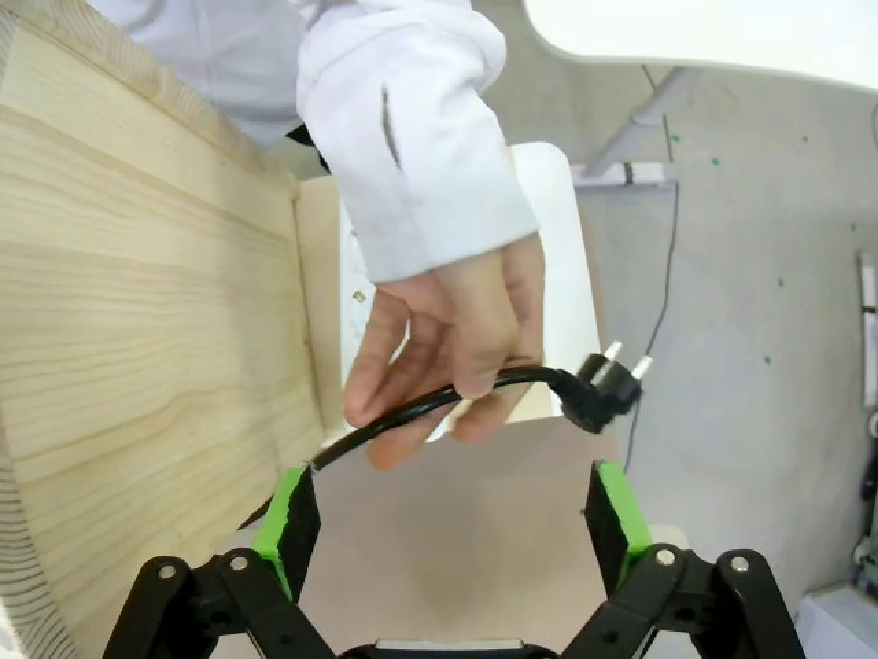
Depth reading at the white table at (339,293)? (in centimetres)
~31.8 centimeters
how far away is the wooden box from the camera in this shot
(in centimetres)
~15.9 centimeters
